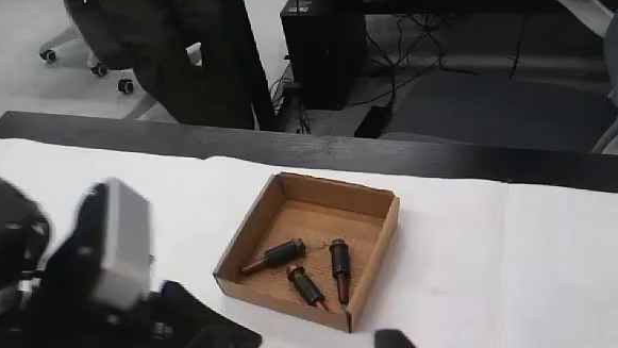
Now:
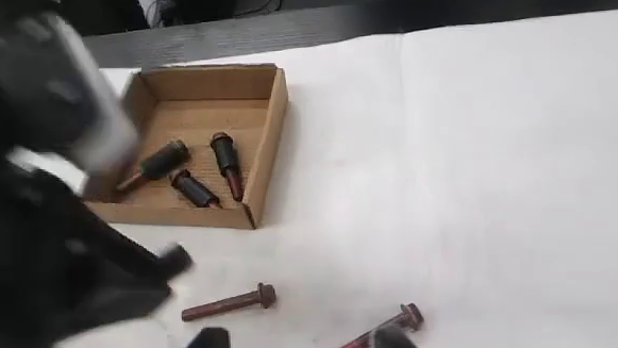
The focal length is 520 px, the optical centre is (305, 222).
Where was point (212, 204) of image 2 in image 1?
[319, 303]
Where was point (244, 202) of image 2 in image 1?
[348, 309]
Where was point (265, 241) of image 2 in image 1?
[357, 346]
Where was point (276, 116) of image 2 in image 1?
[386, 237]
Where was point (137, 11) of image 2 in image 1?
[265, 88]
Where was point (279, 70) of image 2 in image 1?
[396, 199]
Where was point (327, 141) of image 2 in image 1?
[426, 266]
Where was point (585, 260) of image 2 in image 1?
out of view
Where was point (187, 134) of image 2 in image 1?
[306, 234]
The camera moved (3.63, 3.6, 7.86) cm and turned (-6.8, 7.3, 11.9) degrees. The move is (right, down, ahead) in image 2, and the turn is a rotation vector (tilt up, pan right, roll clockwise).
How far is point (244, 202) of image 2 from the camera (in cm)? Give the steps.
Same point in image 1: (348, 309)
Lens distortion: small
Without the rotation = (348, 309) rotated by (6.8, -7.3, -11.9) degrees = (292, 243)
Parallax in x = 292 - 244 = 48 px
Pixels from centre = 292 - 305 = -13 px
Depth = (focal length · move right - pixels from centre · move ahead) / parallax = (520 · 3.63 - (-13) · 7.86) / 48 = (1887.6 - (-102.18)) / 48 = 1989.78 / 48 = 41.5 cm
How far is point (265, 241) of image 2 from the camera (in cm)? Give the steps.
Same point in image 1: (357, 346)
Lens distortion: small
Without the rotation = (357, 346) rotated by (6.8, -7.3, -11.9) degrees = (308, 276)
Parallax in x = 308 - 265 = 43 px
Pixels from centre = 308 - 305 = 3 px
Depth = (focal length · move right - pixels from centre · move ahead) / parallax = (520 · 3.63 - 3 · 7.86) / 43 = (1887.6 - 23.58) / 43 = 1864.02 / 43 = 43.3 cm
